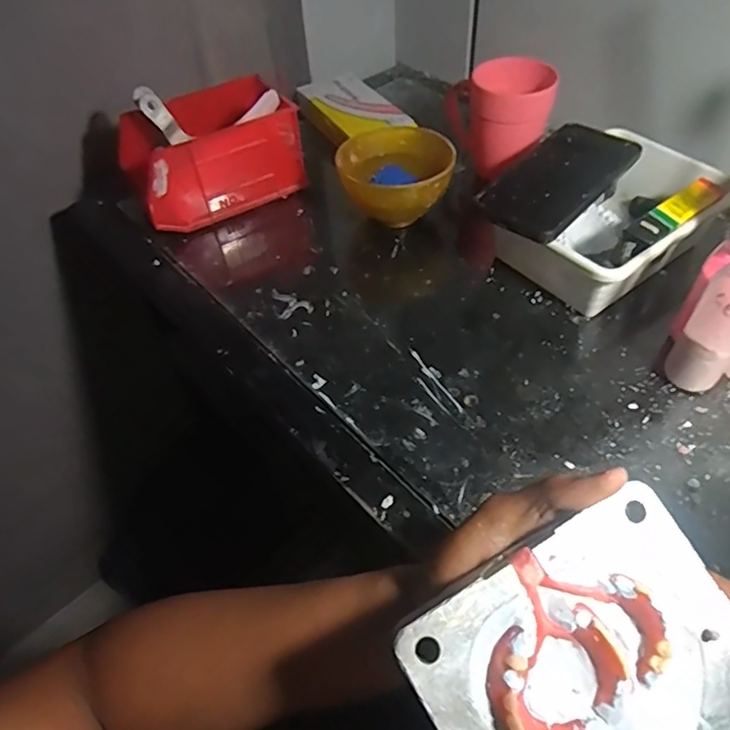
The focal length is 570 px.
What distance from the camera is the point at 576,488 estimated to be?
0.836 ft

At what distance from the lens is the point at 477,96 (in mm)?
554

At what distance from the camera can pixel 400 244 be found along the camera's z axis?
0.550 metres

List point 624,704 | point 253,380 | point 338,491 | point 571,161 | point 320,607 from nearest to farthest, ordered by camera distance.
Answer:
point 624,704 < point 320,607 < point 571,161 < point 253,380 < point 338,491

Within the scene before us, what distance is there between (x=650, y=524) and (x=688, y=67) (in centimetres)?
49.9

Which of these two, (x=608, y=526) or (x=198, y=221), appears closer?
(x=608, y=526)

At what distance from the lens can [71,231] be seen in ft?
2.169

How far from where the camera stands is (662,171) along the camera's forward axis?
0.529 m

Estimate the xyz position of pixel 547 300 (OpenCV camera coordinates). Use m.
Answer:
(0.158, -0.055, 0.489)

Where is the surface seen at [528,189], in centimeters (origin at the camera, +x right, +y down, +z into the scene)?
(13.5, -14.3, 47.2)

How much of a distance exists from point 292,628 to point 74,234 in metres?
0.542

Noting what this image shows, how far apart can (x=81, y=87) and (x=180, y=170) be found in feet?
1.148

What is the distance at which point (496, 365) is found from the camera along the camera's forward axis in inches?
17.64

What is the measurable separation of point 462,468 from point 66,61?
703 millimetres

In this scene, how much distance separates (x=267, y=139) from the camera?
0.561 m

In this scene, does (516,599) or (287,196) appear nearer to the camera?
(516,599)

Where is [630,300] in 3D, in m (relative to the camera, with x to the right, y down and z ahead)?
(0.233, -0.055, 0.495)

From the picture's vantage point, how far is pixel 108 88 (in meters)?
0.783

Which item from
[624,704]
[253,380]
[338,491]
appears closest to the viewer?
[624,704]

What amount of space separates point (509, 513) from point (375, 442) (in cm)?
14.7

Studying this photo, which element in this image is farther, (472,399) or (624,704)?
(472,399)

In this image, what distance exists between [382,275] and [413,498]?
0.227 m

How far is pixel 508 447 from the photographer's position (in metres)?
0.396
